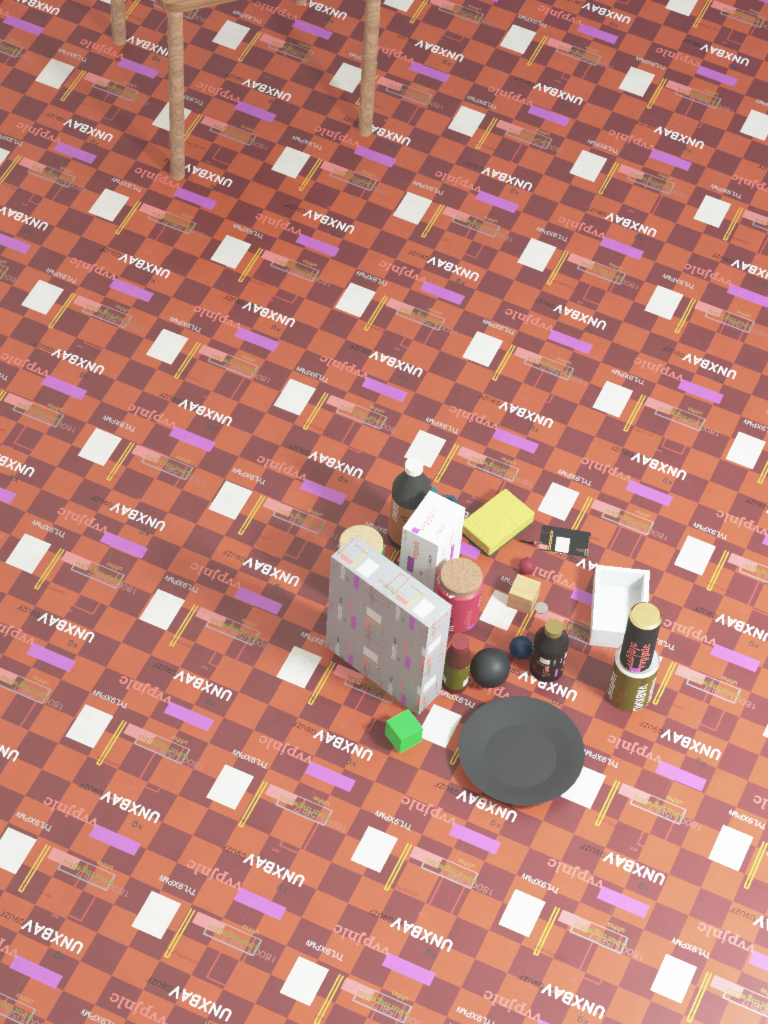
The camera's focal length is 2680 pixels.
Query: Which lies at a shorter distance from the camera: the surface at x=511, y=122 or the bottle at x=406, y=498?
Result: the bottle at x=406, y=498
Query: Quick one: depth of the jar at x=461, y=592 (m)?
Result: 4.43 meters
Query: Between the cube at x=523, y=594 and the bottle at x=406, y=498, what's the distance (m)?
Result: 0.26 meters
